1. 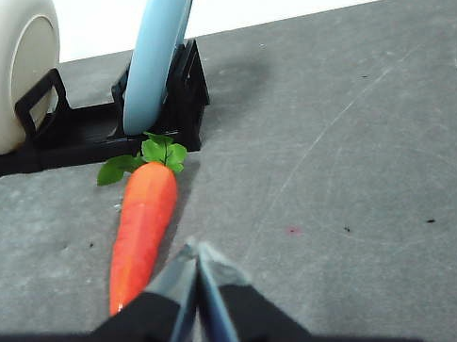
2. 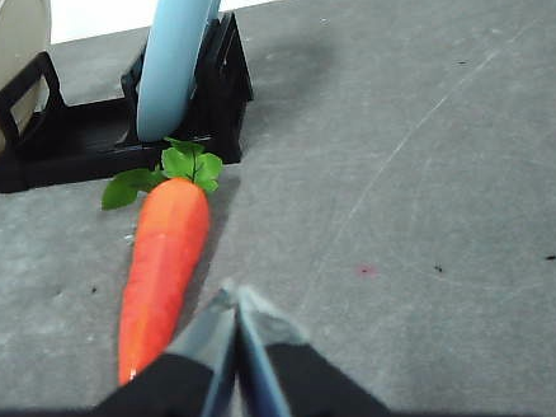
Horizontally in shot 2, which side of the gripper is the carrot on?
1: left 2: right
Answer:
1: left
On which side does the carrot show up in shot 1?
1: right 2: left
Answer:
2: left
